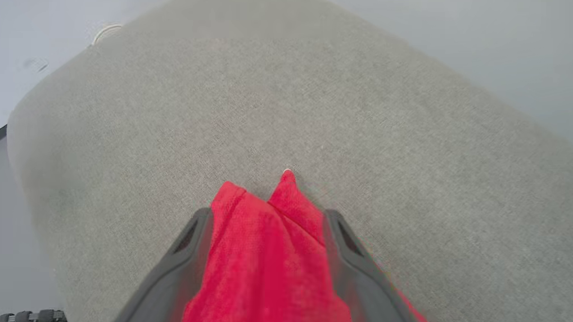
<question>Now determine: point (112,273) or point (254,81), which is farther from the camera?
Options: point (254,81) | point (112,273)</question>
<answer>point (254,81)</answer>
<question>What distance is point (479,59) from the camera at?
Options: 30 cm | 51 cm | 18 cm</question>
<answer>51 cm</answer>
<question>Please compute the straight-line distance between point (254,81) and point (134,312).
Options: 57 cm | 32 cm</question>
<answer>32 cm</answer>
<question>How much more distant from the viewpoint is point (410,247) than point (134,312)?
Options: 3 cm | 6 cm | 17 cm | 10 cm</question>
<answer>17 cm</answer>
